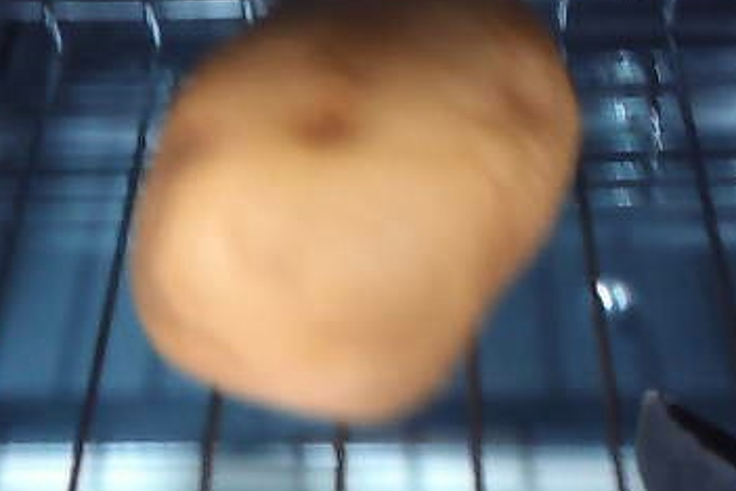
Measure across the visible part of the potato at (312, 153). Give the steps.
Actual span ≈ 5.6 cm
Edge pixels: (197, 71), (500, 289)
Apparent span = sqrt((500 - 197)^2 + (289 - 71)^2) = 373 px
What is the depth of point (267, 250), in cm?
12.6
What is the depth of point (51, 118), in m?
0.27
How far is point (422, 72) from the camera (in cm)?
13.7
